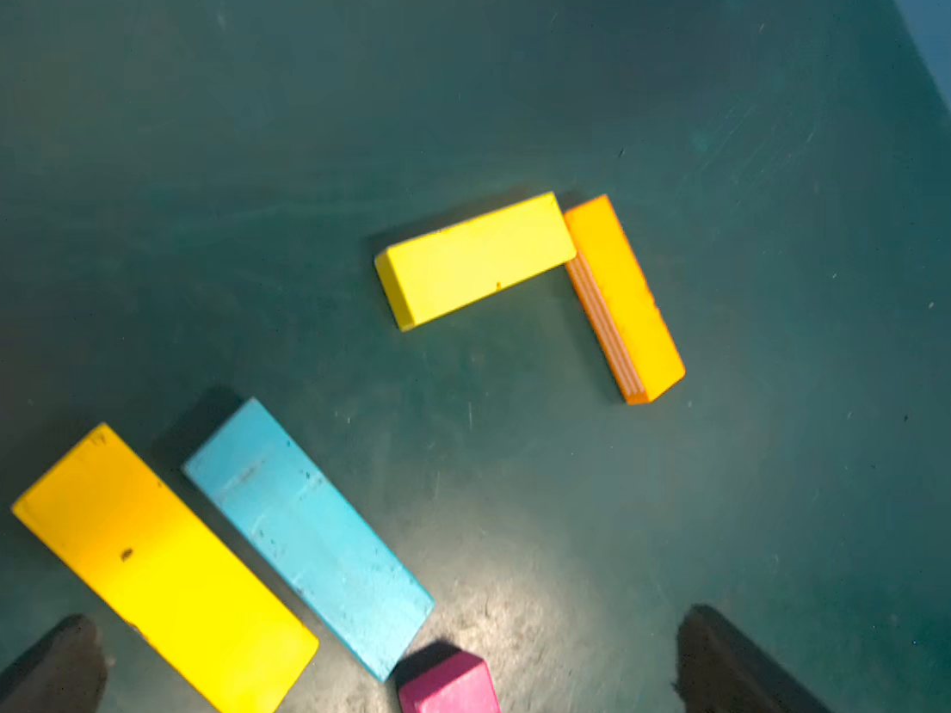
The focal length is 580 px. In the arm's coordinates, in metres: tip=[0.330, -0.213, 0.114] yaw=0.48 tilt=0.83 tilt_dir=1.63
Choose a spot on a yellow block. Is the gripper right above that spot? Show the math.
Yellow block: at (98, 507)
Spot straight below the gripper: (269, 536)
Error right in the picture ≈ -0.047 m
Error up in the picture ≈ 0.009 m
Picture right, in the arm's axes = (cos(yaw), sin(yaw)) = (cos(0.48), sin(0.48)) = (0.887, 0.462)
Picture up, in the arm's axes = (-sin(yaw), cos(yaw)) = (-0.462, 0.887)
Move = error right × picture right + error up × picture up = -0.047 × (0.887, 0.462) + 0.009 × (-0.462, 0.887) = (-0.046, -0.014) m
Target = tip + move = (0.330, -0.213) + (-0.046, -0.014) = (0.284, -0.227) m
Length of the move = √((-0.046)² + (-0.014)²) = 0.048 m
Lined up (within 0.02 m)? 0.048 ≥ 0.02, so no
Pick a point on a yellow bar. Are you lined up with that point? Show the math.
Yellow bar: at (608, 278)
Spot straight below the gripper: (269, 536)
Error right in the picture ≈ 0.141 m
Error up in the picture ≈ 0.089 m
Picture right, in the arm's axes = (cos(yaw), sin(yaw)) = (cos(0.48), sin(0.48)) = (0.887, 0.462)
Picture up, in the arm's axes = (-sin(yaw), cos(yaw)) = (-0.462, 0.887)
Move = error right × picture right + error up × picture up = 0.141 × (0.887, 0.462) + 0.089 × (-0.462, 0.887) = (0.084, 0.144) m
Target = tip + move = (0.330, -0.213) + (0.084, 0.144) = (0.414, -0.069) m
Length of the move = √(0.084² + 0.144²) = 0.167 m
Lined up (within 0.02 m)? 0.167 ≥ 0.02, so no
